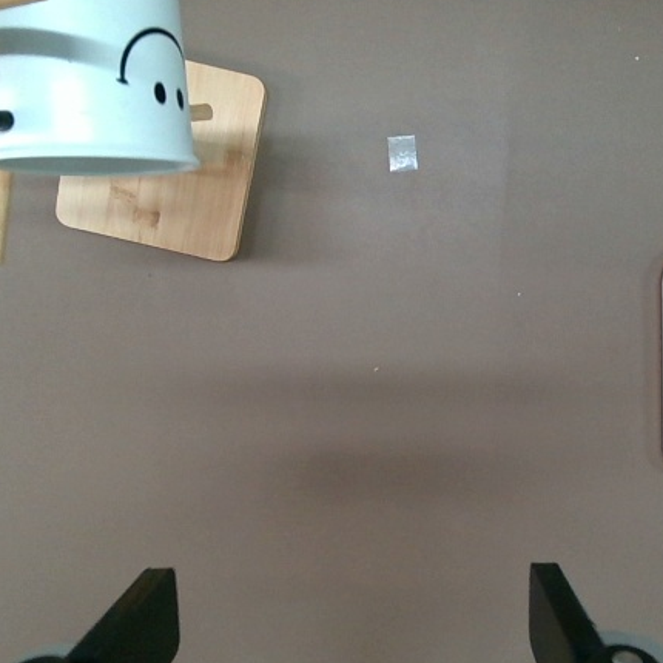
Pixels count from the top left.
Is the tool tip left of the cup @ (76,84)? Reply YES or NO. NO
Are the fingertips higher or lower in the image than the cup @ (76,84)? lower
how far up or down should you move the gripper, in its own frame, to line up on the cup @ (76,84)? up: 16.4 cm
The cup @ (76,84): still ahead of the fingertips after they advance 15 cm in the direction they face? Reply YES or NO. NO
